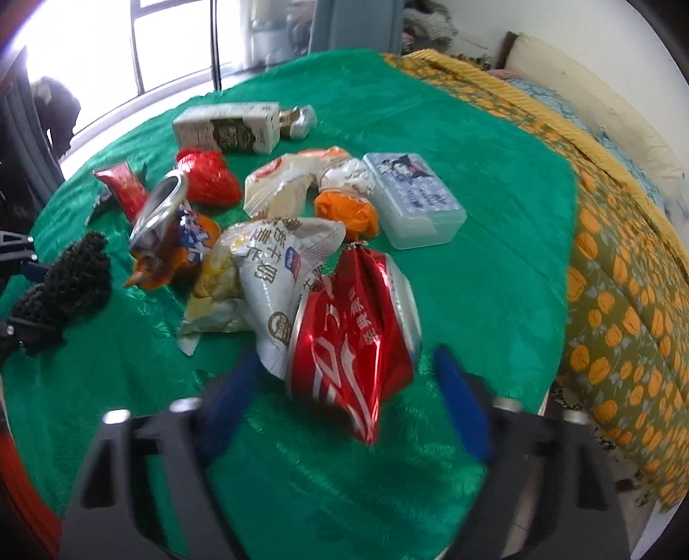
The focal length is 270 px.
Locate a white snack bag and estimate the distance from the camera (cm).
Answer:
(280, 276), 11.3 cm

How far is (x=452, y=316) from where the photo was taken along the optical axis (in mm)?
166

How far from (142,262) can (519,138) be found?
23.34 inches

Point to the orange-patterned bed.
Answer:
(624,259)

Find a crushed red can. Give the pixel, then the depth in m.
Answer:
(357, 336), 0.106 m

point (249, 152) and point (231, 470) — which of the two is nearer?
point (231, 470)

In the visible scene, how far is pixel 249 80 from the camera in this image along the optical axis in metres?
0.414

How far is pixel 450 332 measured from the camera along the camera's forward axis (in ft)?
0.522

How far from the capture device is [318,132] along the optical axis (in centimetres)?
28.2

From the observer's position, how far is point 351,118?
315 mm

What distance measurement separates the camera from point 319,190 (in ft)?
0.643

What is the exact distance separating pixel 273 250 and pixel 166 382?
100 mm

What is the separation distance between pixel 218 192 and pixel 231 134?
0.092 metres

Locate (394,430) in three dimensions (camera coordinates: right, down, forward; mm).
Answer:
(26, 77, 122)

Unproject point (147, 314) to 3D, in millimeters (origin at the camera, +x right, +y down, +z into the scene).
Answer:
(-130, 20, 138)

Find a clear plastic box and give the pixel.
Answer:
(413, 200)

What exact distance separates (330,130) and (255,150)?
10.2 cm

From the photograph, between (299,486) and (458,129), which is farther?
(458,129)

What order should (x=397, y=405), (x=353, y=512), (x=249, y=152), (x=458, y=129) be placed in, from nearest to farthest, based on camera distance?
1. (x=353, y=512)
2. (x=397, y=405)
3. (x=249, y=152)
4. (x=458, y=129)

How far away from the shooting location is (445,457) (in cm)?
11.4

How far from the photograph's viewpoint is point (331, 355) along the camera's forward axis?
0.322 feet
